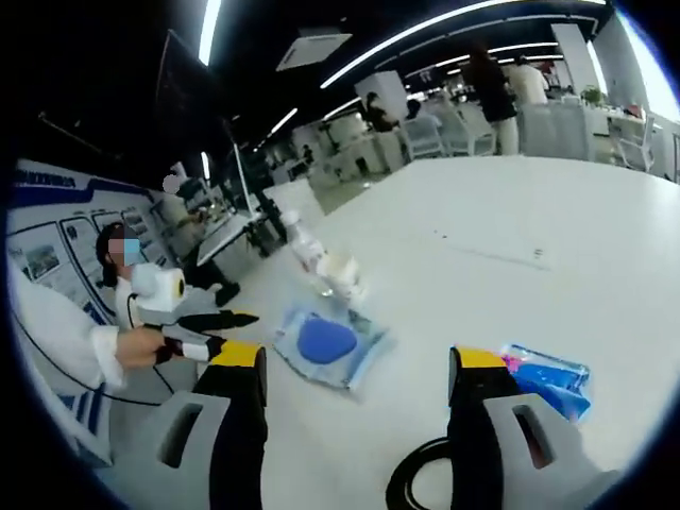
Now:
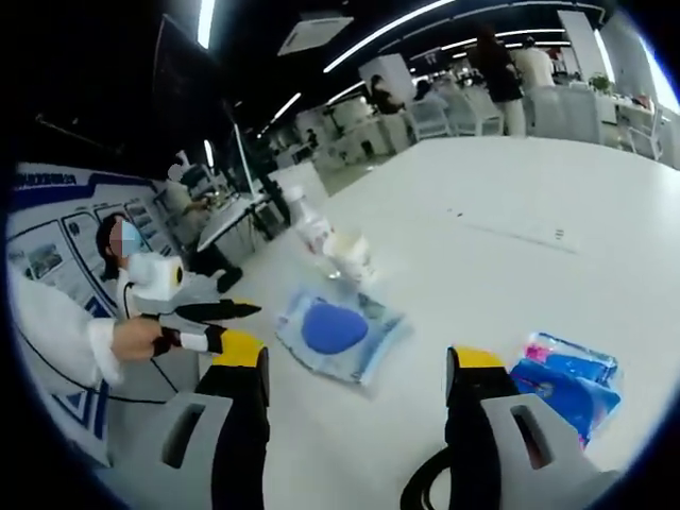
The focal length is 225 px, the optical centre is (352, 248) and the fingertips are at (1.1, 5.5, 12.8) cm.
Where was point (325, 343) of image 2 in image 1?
[318, 354]
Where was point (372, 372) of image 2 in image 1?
[359, 379]
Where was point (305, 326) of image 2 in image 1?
[300, 339]
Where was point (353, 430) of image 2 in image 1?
[343, 431]
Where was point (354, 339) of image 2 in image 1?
[344, 351]
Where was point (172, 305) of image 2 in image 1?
[175, 316]
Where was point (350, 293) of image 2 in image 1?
[341, 310]
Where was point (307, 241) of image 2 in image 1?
[302, 261]
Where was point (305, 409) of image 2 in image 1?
[300, 413]
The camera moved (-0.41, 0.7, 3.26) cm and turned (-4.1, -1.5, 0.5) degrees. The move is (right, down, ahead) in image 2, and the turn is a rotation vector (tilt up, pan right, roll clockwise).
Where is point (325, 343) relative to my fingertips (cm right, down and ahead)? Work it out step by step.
Match in image 1: (318, 354)
Lens distortion: small
Without the rotation = (318, 354) rotated by (4.1, 1.5, -0.5) degrees = (326, 335)
Disparity in y = 335 - 343 = -8 px, too small to triangulate
Depth by eye ≈ 27.9 cm
Right of the camera ≈ -3.6 cm
Down from the camera ≈ 12.6 cm
Offset = (right, down, depth) - fingertips = (-3.6, 12.6, 27.9) - (1.1, 5.5, 12.8) = (-4.7, 7.1, 15.1) cm
Is that point where the fingertips would close? no
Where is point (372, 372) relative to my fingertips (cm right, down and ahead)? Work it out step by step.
Match in image 1: (359, 379)
Lens distortion: too large to triangulate
Depth by eye ≈ 23.1 cm
Right of the camera ≈ 2.3 cm
Down from the camera ≈ 14.3 cm
Offset = (right, down, depth) - fingertips = (2.3, 14.3, 23.1) - (1.1, 5.5, 12.8) = (1.2, 8.8, 10.3) cm
Is that point where the fingertips would close? no
